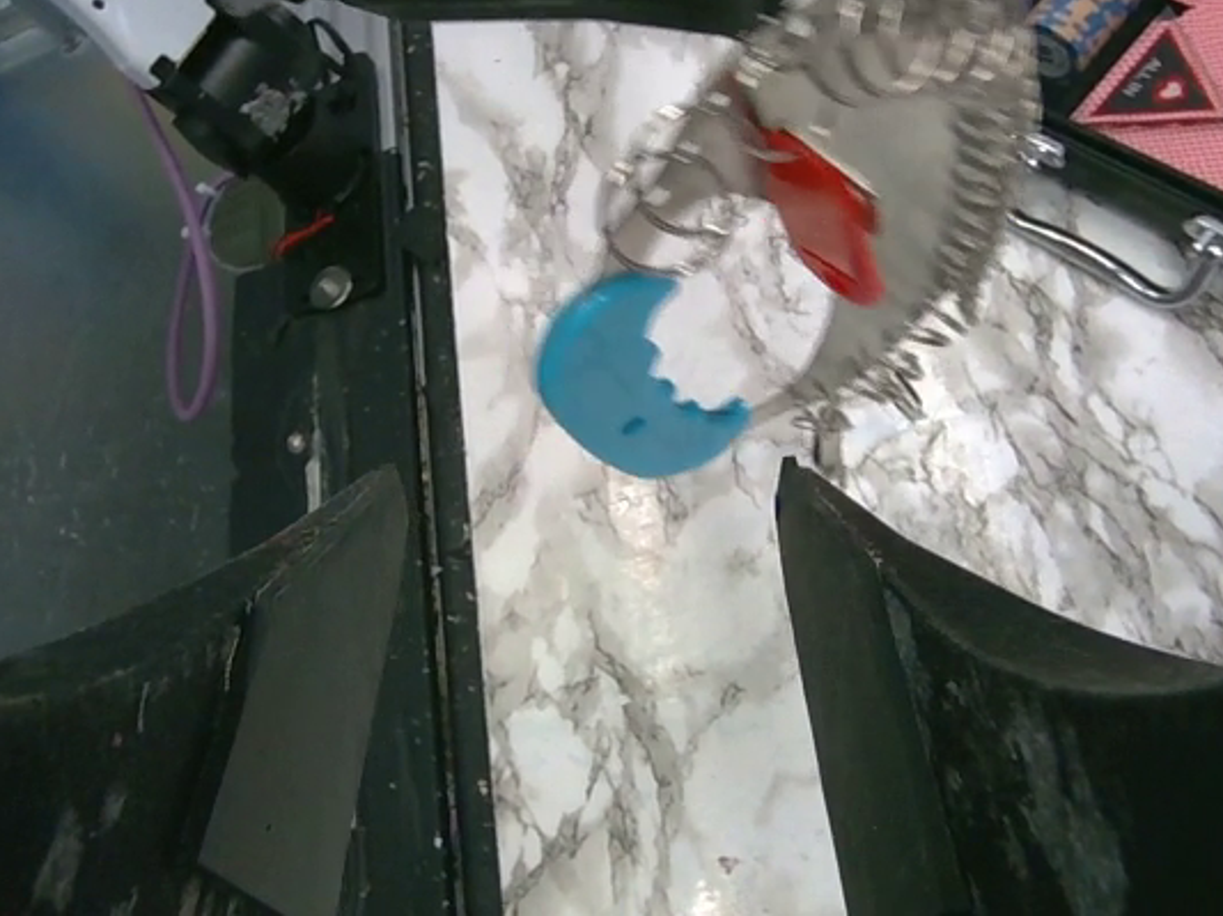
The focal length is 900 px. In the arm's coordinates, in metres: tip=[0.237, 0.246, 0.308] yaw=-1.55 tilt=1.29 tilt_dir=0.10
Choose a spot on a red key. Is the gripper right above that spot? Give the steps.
Red key: pixel (831, 216)
Spot straight below the gripper: (800, 661)
Error right in the image ≈ 0.044 m
Error up in the image ≈ 0.043 m
Image right, in the arm's axes = (cos(yaw), sin(yaw)) = (cos(-1.55), sin(-1.55)) = (0.021, -1.000)
Image up, in the arm's axes = (-sin(yaw), cos(yaw)) = (1.000, 0.021)
Move = error right × image right + error up × image up = 0.044 × (0.021, -1.000) + 0.043 × (1.000, 0.021) = (0.044, -0.043) m
Target = tip + move = (0.237, 0.246) + (0.044, -0.043) = (0.281, 0.203) m
Distance to move = √(0.044² + (-0.043)²) = 0.062 m
Lined up (within 0.02 m)? 0.062 ≥ 0.02, so no
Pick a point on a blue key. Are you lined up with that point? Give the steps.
Blue key: pixel (602, 393)
Spot straight below the gripper: (800, 661)
Error right in the image ≈ -0.007 m
Error up in the image ≈ 0.029 m
Image right, in the arm's axes = (cos(yaw), sin(yaw)) = (cos(-1.55), sin(-1.55)) = (0.021, -1.000)
Image up, in the arm's axes = (-sin(yaw), cos(yaw)) = (1.000, 0.021)
Move = error right × image right + error up × image up = -0.007 × (0.021, -1.000) + 0.029 × (1.000, 0.021) = (0.029, 0.008) m
Target = tip + move = (0.237, 0.246) + (0.029, 0.008) = (0.266, 0.254) m
Distance to move = √(0.029² + 0.008²) = 0.030 m
Lined up (within 0.02 m)? 0.030 ≥ 0.02, so no
